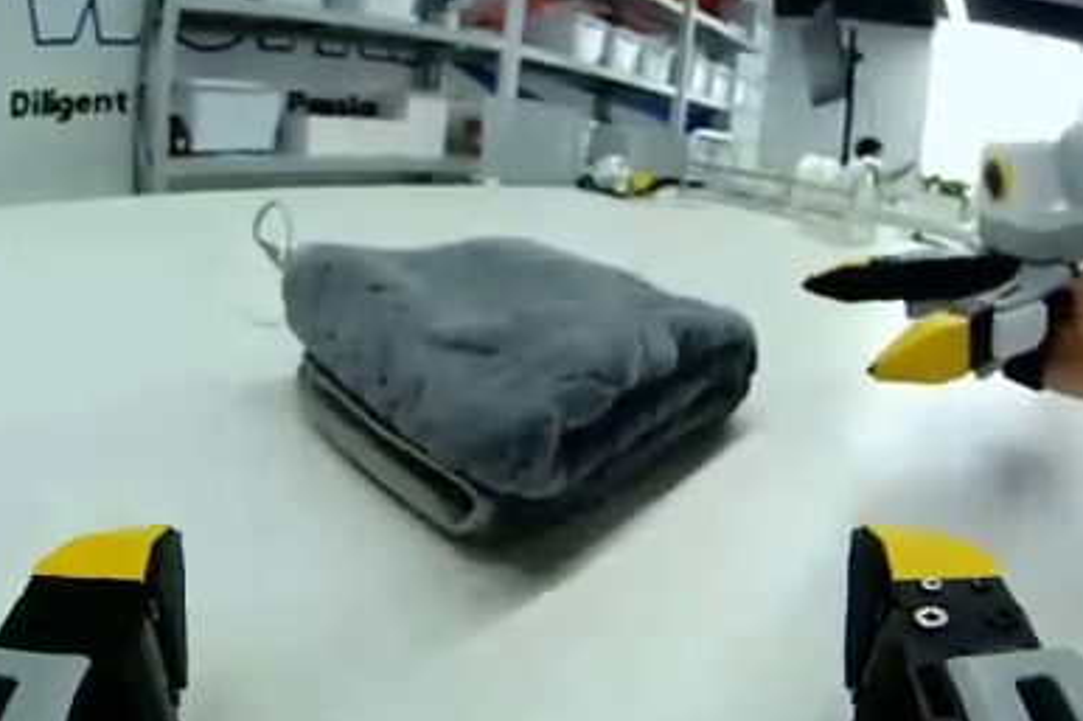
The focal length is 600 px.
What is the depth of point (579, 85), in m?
3.90
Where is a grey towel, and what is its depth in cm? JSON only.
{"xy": [520, 360], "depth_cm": 19.7}
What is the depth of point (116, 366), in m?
0.27
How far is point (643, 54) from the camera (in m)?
3.41
